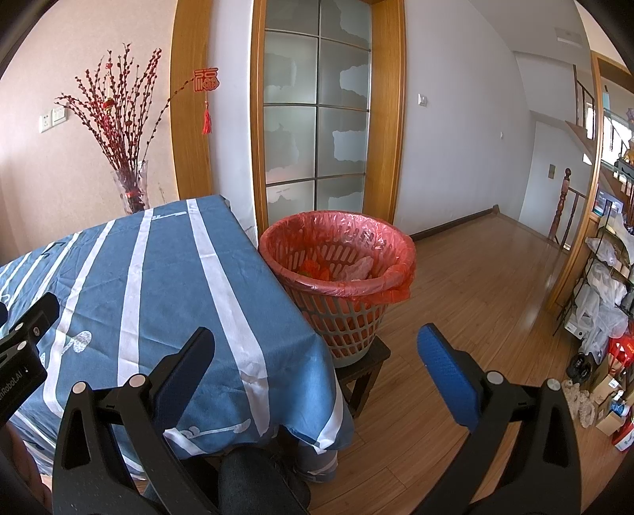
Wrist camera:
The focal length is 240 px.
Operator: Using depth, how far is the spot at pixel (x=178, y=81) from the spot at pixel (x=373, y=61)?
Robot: about 134.4 centimeters
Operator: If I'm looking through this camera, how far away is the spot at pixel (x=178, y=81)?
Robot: about 67.6 centimeters
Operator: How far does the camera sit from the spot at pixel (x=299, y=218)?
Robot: about 52.3 centimeters
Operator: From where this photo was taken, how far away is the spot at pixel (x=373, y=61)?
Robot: about 129.7 centimeters
